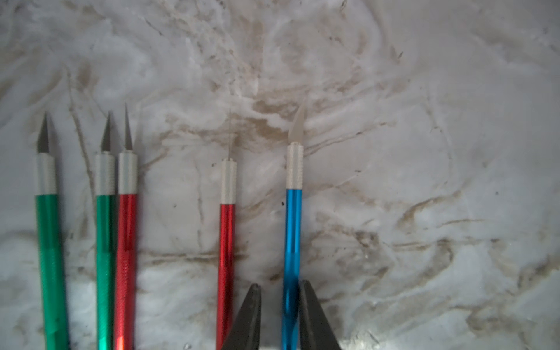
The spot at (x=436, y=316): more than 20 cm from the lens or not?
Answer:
no
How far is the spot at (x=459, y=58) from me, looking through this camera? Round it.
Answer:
~10 cm
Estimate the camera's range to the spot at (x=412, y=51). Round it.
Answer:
~10 cm
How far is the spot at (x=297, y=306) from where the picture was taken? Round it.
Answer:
~9 cm
